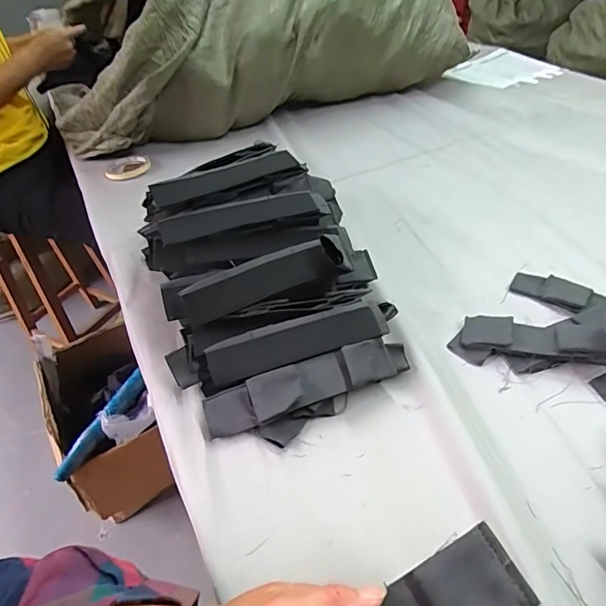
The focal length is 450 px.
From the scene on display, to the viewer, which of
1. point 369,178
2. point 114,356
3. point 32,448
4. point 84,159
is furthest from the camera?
point 32,448

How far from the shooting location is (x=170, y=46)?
2.782 feet

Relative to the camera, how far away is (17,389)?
156.1 centimetres

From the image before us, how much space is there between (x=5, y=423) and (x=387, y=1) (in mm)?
1657

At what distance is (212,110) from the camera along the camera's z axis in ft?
3.086

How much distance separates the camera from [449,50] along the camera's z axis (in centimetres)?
105.9

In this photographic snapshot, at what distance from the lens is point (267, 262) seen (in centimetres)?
50.4

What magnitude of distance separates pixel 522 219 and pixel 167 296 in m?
0.532

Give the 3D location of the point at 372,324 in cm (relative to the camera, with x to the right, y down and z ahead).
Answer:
(7.5, 2.3, 48.7)

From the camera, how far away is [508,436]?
1.435 ft

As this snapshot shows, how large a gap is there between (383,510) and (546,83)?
3.878 ft

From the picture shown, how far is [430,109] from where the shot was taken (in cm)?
101.2

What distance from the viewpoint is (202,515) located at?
40.8 cm

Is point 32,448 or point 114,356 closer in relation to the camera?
point 114,356

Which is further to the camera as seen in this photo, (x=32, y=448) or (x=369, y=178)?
(x=32, y=448)

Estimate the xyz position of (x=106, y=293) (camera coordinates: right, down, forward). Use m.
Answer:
(-0.723, -0.034, 1.654)

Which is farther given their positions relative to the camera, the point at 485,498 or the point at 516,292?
the point at 516,292

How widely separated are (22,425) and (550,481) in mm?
1546

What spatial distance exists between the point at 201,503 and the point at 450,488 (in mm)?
227

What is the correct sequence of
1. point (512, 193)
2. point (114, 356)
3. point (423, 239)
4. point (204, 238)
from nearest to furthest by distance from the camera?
1. point (204, 238)
2. point (423, 239)
3. point (512, 193)
4. point (114, 356)

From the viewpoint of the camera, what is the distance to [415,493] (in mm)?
401

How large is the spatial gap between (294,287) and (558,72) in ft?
3.728

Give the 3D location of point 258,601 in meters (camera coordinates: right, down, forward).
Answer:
(-0.025, 0.167, 0.251)
